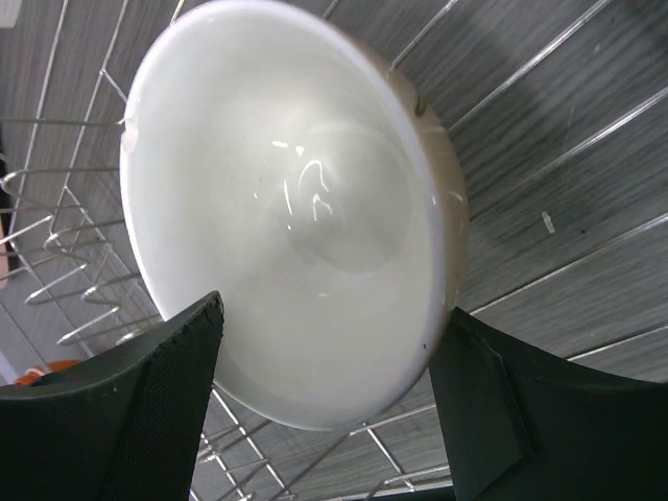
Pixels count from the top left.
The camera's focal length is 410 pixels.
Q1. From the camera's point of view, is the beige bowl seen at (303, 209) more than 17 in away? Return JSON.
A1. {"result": false}

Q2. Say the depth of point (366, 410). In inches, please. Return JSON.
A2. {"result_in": 4.7}

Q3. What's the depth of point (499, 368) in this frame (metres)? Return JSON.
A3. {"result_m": 0.087}

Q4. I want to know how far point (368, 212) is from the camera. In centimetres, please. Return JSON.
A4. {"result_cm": 16.3}

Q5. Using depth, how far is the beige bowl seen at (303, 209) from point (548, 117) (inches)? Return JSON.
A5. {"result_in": 3.9}

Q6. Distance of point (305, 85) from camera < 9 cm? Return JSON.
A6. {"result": false}

